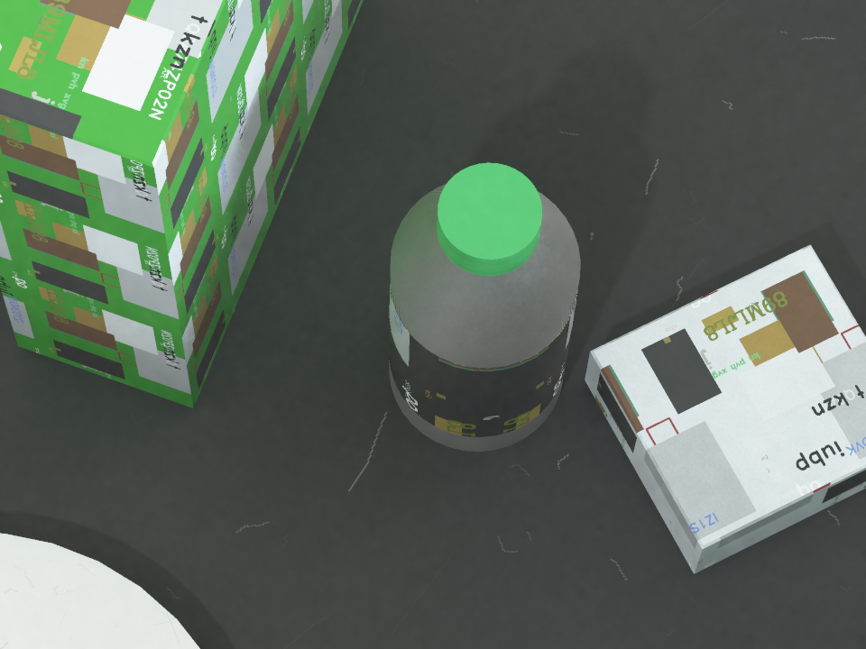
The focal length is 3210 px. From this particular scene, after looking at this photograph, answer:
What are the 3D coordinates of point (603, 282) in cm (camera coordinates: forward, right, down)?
(105.8, 5.6, -1.4)

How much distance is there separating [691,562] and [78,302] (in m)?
0.210

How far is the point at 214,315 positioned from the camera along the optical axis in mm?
1019

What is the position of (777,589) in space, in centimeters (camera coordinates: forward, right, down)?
(102.2, 10.9, 8.4)

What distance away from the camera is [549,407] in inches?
40.70

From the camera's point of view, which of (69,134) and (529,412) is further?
(529,412)

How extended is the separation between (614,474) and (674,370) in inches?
1.67

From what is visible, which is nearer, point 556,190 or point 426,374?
point 426,374

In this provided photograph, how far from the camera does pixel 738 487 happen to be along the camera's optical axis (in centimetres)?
100.3

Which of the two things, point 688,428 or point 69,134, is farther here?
point 688,428

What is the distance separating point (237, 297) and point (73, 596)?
0.116 meters

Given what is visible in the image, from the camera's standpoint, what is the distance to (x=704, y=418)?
101.1cm

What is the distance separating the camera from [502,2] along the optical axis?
3.586 ft

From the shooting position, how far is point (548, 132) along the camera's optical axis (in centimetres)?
107.6

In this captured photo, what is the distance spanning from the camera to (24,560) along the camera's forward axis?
100.0 cm

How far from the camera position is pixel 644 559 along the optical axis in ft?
3.363

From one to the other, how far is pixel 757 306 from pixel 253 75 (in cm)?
18.7
